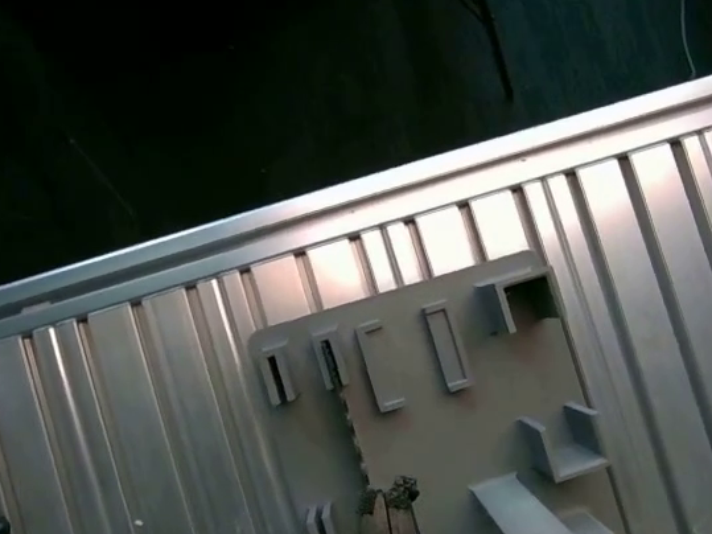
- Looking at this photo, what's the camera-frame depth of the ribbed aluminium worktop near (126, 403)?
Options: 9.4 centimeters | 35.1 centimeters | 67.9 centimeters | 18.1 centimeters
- 35.1 centimeters
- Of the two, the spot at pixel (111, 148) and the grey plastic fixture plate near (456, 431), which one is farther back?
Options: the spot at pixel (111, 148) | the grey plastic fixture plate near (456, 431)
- the spot at pixel (111, 148)
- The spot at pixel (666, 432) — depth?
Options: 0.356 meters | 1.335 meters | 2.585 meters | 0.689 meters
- 0.356 meters
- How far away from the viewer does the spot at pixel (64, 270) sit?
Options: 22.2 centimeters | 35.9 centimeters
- 35.9 centimeters
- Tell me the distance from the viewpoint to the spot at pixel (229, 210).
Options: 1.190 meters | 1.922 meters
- 1.190 meters
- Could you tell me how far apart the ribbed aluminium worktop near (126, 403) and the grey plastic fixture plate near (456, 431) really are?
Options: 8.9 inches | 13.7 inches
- 8.9 inches
